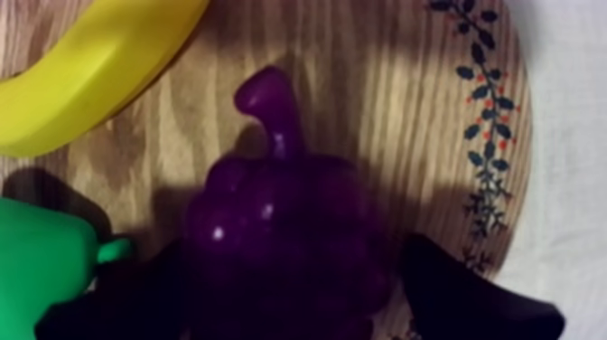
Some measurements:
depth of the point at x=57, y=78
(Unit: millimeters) 86mm
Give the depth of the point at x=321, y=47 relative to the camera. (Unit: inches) 4.7in
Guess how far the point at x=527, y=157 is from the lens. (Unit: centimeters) 12.1cm
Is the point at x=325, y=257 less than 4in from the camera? yes
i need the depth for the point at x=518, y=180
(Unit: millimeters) 123mm
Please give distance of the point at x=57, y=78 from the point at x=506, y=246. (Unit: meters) 0.176m
